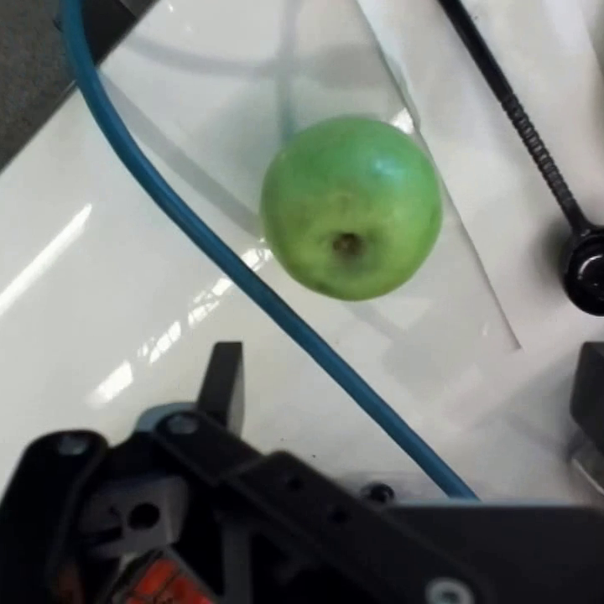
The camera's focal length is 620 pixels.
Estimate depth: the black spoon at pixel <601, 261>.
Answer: Maybe 11.5 inches.
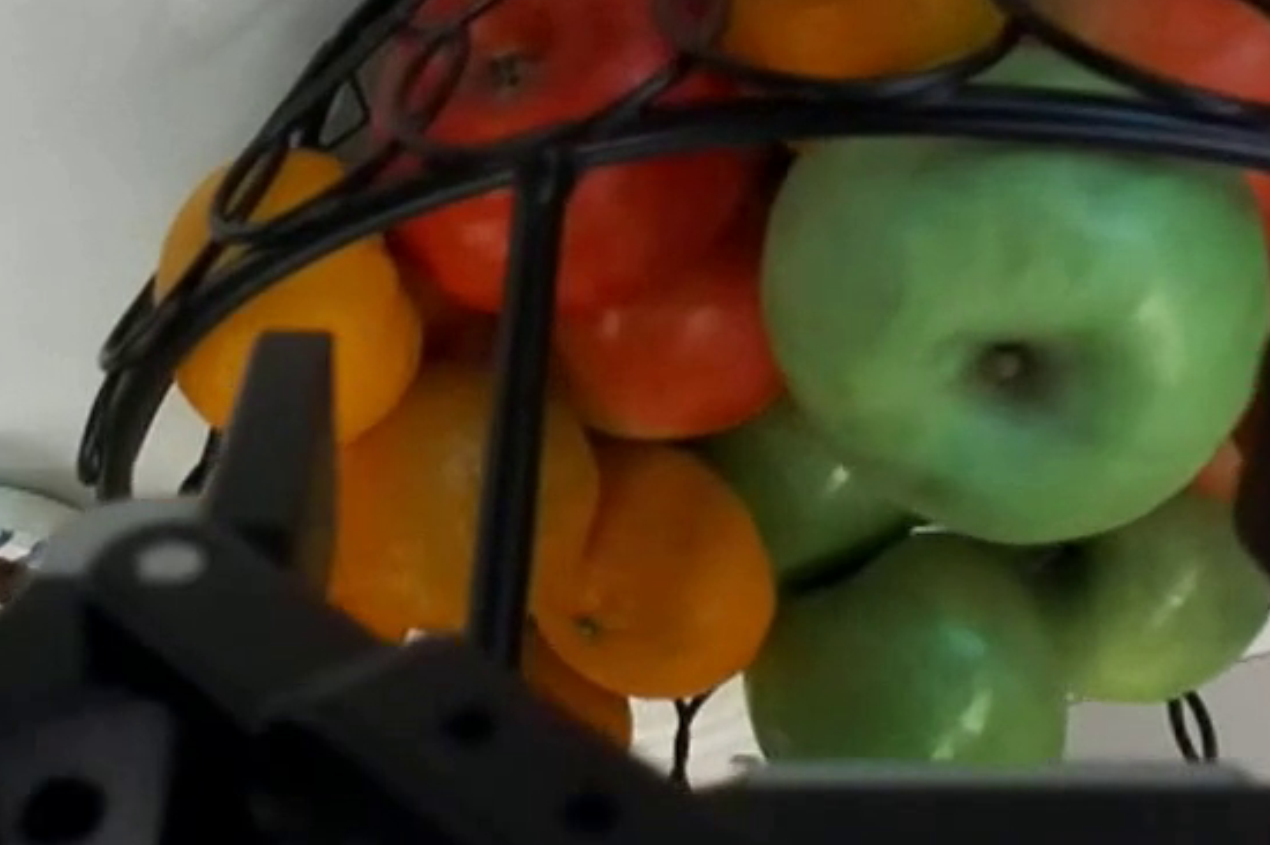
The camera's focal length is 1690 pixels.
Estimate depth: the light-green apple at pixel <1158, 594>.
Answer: Maybe 14.7 inches.
